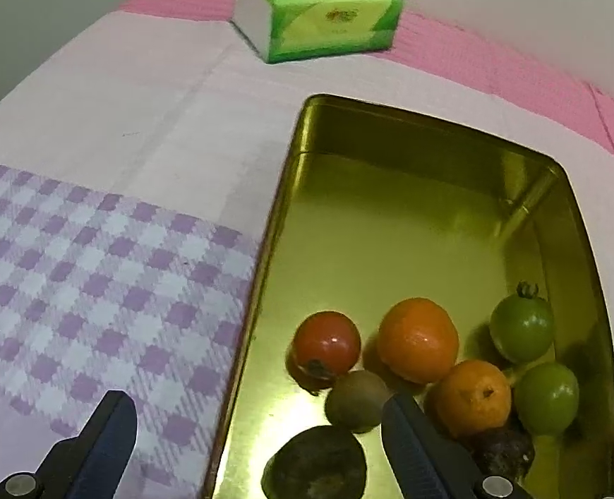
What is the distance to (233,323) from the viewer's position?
207 millimetres

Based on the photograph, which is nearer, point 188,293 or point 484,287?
point 188,293

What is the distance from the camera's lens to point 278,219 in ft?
0.633

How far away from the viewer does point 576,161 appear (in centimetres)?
34.0

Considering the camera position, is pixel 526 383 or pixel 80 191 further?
pixel 80 191

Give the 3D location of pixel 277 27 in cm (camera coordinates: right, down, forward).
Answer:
(-2.0, -18.2, 32.2)

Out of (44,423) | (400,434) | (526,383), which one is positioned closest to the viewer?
(400,434)

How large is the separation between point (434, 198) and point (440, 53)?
0.749 feet

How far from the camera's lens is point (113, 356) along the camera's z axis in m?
0.188

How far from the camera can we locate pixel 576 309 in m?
0.208

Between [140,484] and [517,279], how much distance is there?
0.771 feet

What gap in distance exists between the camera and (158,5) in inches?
16.20

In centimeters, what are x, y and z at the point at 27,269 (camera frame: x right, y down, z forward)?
(-15.5, 0.9, 20.7)

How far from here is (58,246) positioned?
21.9 centimetres

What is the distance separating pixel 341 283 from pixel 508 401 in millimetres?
104

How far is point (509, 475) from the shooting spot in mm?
150

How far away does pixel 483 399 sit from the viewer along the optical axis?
0.172 m

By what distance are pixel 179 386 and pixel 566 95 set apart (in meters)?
0.490

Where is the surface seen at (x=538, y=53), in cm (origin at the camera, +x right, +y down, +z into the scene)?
(29.5, -24.6, 45.0)

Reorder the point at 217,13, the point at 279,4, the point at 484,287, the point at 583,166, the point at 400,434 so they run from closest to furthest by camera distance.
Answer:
the point at 400,434 → the point at 484,287 → the point at 279,4 → the point at 583,166 → the point at 217,13

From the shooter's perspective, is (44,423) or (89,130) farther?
(89,130)

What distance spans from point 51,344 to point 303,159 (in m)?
0.185

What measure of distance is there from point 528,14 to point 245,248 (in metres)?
0.456
